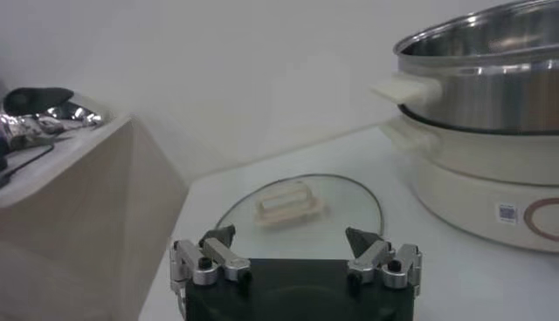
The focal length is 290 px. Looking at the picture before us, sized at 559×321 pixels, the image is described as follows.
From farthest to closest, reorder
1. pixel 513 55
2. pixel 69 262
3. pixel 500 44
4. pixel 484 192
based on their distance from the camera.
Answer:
pixel 69 262, pixel 500 44, pixel 484 192, pixel 513 55

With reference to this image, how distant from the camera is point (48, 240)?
77.9cm

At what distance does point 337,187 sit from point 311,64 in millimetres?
287

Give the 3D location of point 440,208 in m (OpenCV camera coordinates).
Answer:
(0.207, 0.061, 0.369)

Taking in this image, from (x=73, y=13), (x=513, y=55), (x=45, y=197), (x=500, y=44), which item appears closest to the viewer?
(x=513, y=55)

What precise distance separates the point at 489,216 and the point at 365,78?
424 mm

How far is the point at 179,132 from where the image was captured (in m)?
0.68

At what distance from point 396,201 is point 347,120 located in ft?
0.98

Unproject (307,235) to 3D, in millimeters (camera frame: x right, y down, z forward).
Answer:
(41, 112, 434)

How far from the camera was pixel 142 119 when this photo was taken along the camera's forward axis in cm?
65.8

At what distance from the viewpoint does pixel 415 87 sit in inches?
11.54

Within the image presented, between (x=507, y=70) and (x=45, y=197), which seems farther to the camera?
(x=45, y=197)

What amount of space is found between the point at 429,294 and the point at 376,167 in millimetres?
269

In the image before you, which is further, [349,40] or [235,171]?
[235,171]

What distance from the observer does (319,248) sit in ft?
1.33

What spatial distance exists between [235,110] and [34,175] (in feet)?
1.27

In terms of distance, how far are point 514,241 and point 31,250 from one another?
1.07m

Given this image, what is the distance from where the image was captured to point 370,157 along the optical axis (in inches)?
22.83

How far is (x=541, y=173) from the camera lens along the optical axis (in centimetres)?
26.0

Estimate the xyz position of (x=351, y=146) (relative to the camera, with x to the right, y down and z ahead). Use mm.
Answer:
(158, -33, 641)

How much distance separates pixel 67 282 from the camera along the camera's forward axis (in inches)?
33.41

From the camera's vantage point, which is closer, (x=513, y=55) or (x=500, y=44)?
(x=513, y=55)

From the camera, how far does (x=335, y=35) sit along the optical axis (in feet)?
1.99
